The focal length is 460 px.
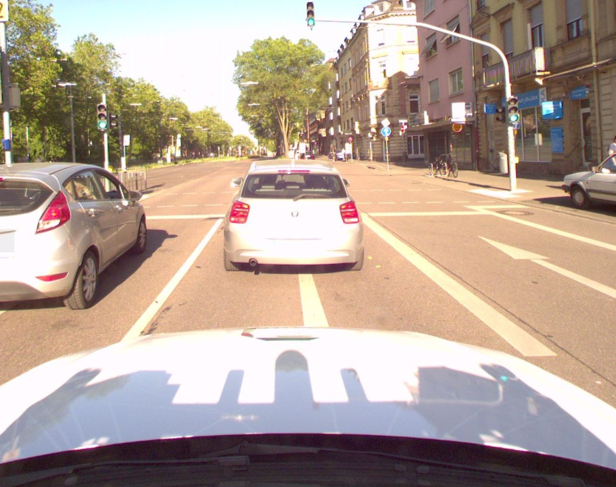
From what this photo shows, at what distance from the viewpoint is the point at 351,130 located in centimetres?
6569

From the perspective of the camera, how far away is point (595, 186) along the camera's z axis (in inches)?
428

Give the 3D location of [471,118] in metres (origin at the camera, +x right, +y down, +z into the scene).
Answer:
(9.04, -6.89, 25.64)

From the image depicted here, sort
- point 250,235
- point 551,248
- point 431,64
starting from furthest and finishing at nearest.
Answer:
point 431,64 → point 551,248 → point 250,235

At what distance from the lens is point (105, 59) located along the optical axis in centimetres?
5717

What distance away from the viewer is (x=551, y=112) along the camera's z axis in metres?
18.4

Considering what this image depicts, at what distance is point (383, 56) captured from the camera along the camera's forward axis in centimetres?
4770

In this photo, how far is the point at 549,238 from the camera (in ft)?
26.9

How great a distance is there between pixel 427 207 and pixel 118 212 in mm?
8483

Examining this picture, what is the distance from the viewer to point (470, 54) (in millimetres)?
25533

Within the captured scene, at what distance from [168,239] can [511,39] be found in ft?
66.9

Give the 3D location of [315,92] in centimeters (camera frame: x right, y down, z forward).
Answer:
(103, -2028, 6106)

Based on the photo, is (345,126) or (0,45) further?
(345,126)

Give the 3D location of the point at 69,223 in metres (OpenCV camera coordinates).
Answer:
(-2.31, -0.19, 4.38)

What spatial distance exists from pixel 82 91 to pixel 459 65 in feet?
159

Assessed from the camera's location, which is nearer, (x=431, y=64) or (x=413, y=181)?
(x=413, y=181)

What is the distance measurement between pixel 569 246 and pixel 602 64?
37.7 feet

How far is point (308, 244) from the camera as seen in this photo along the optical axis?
18.5 feet

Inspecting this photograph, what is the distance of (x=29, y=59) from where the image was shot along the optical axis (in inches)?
1545

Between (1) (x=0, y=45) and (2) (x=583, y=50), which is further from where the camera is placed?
(2) (x=583, y=50)

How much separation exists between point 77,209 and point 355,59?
2332 inches

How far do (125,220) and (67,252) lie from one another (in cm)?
164

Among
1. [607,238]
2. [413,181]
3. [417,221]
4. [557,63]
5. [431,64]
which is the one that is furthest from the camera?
[431,64]
